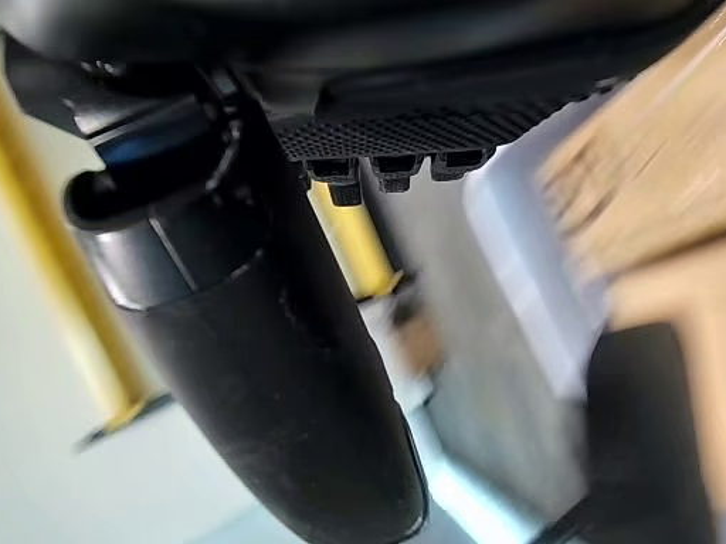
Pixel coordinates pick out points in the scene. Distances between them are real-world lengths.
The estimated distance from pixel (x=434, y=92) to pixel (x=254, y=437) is 5.9 cm.
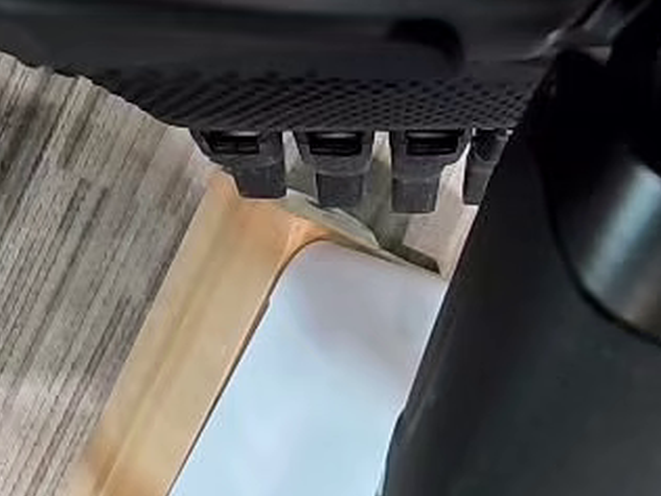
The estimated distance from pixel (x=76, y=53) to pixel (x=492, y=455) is 5.7 cm.
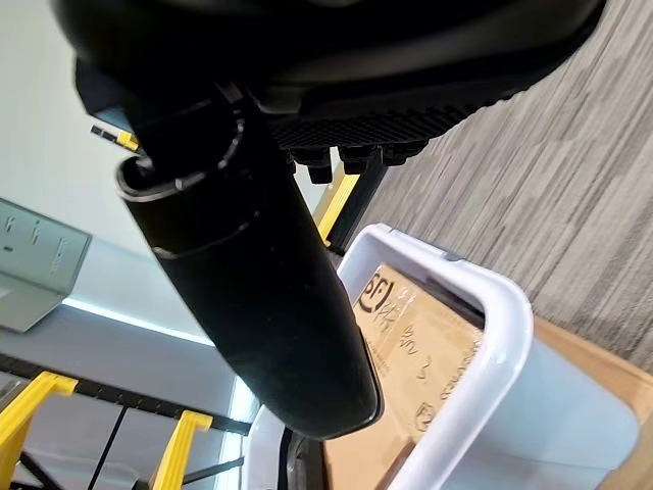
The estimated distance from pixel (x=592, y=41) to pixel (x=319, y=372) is 125.6 cm.
